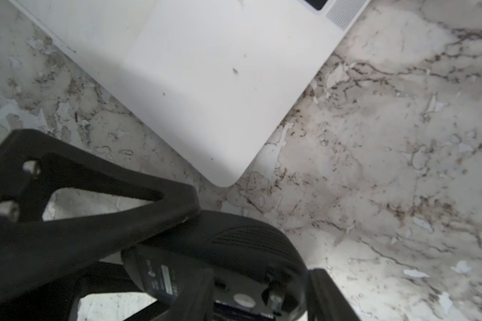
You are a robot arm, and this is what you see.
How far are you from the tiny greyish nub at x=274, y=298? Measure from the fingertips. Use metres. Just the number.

0.015

